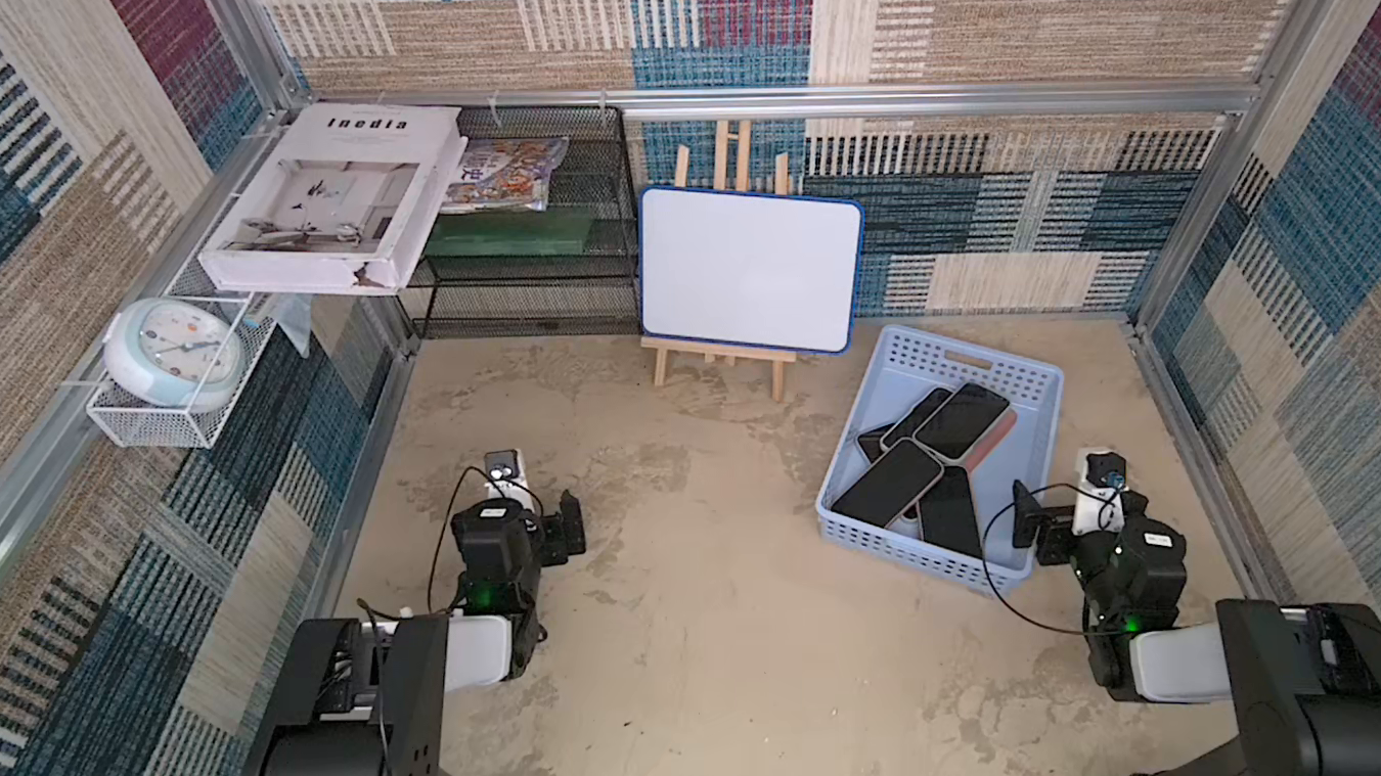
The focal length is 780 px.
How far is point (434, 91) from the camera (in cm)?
94.5
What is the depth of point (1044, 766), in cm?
82.2
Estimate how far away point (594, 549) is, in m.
0.985
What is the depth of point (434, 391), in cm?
115.4
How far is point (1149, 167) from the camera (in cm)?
106.9
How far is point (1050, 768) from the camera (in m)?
0.819
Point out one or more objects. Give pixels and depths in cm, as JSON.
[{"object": "small whiteboard blue frame", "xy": [775, 252], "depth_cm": 139.2}, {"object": "black wire mesh shelf", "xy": [568, 269], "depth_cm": 117.0}, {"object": "wooden tabletop easel", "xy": [777, 360], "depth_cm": 109.0}, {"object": "green flat board", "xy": [554, 231], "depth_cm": 108.6}, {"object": "colourful snack packet", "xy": [513, 175], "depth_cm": 85.8}, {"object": "white cardboard box", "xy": [348, 196], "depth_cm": 76.6}]
